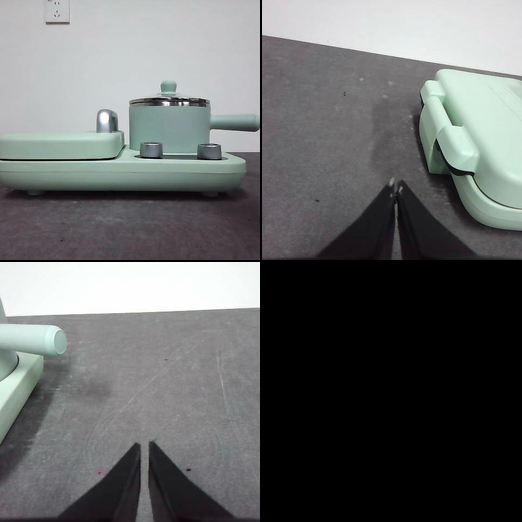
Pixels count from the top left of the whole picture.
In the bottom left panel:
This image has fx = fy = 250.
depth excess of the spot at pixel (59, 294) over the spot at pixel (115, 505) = 0.601 m
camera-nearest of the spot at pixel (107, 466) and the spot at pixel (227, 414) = The spot at pixel (107, 466)
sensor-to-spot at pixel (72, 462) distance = 0.266 m
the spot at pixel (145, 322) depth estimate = 0.628 m
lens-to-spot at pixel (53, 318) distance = 0.664 m
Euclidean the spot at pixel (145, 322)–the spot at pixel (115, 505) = 0.596 m
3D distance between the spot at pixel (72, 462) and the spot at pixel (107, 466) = 0.038 m
